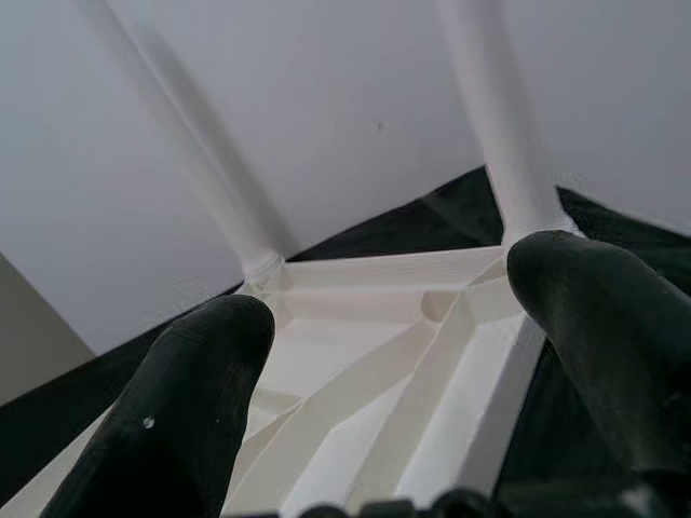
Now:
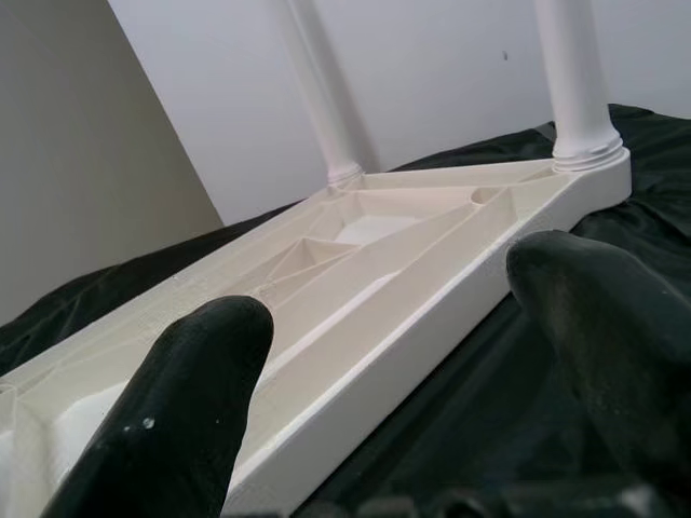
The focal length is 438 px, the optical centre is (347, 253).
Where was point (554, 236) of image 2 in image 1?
on the gripper
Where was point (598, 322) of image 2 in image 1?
on the gripper
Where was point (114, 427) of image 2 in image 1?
on the gripper
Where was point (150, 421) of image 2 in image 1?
on the gripper
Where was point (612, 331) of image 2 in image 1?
on the gripper
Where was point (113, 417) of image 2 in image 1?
on the gripper
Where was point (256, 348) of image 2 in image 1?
on the gripper
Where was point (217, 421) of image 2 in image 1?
on the gripper
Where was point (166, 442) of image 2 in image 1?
on the gripper
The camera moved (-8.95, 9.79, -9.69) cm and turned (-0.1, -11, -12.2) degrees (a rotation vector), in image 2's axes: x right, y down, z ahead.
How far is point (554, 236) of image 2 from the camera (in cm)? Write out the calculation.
Match in image 1: it moves with the camera, so can't triangulate
Depth by eye: about 9.2 cm
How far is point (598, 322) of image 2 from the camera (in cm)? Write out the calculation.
Match in image 1: it moves with the camera, so can't triangulate
Depth by eye: about 7.0 cm
